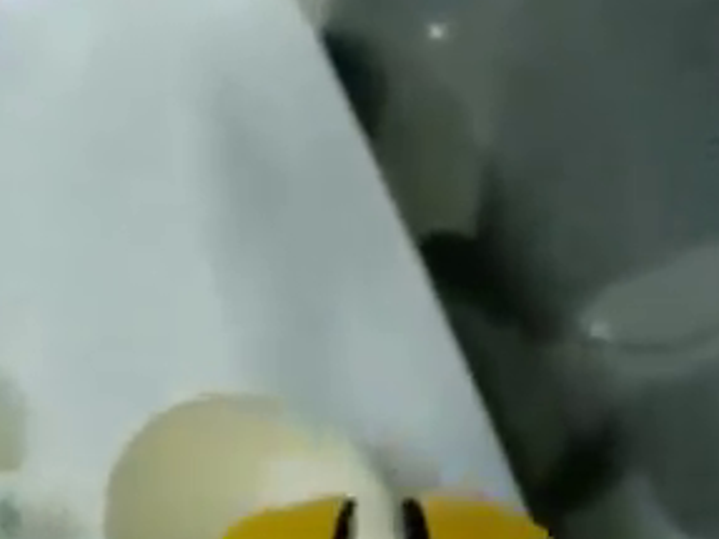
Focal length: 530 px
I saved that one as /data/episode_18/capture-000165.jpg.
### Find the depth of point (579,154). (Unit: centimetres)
~15.9 centimeters.

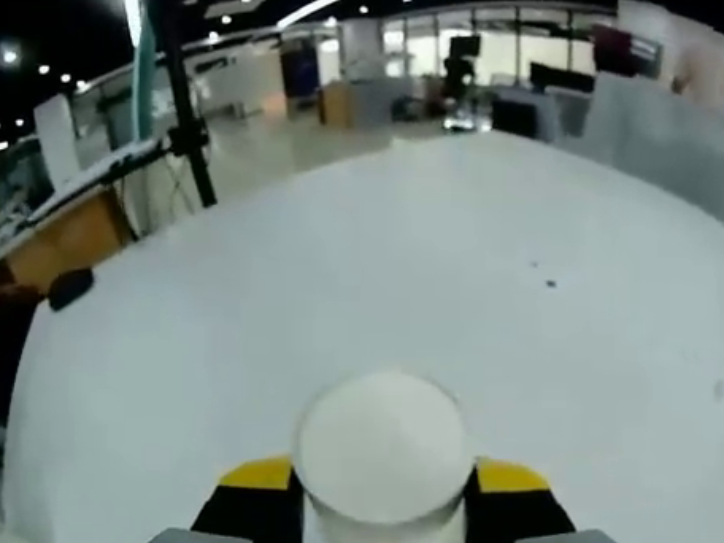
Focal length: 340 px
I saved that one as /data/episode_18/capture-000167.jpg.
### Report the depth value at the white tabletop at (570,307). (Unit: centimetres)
~26.2 centimeters.

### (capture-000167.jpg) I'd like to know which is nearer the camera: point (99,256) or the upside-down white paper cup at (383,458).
The upside-down white paper cup at (383,458).

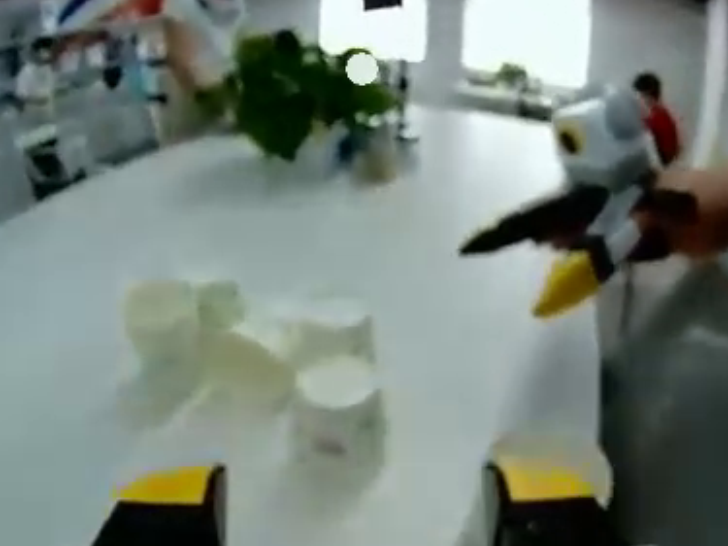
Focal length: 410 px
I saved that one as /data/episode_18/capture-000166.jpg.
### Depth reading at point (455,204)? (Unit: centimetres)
~73.6 centimeters.

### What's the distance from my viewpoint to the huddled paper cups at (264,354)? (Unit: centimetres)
~29.8 centimeters.

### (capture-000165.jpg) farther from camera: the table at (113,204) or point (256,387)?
The table at (113,204).

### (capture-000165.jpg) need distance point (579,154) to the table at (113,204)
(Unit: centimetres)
~21.4 centimeters.

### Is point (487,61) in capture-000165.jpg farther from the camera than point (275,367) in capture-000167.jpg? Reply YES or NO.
NO.

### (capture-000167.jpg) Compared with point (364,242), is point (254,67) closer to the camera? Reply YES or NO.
NO.

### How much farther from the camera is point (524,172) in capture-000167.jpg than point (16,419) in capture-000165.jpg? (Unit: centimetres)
36.9 centimeters.

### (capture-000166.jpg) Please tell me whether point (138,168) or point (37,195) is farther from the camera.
Point (37,195).

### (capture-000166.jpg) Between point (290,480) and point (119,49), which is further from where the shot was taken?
Point (119,49).

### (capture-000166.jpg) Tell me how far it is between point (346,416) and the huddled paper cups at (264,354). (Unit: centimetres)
~9.3 centimeters.

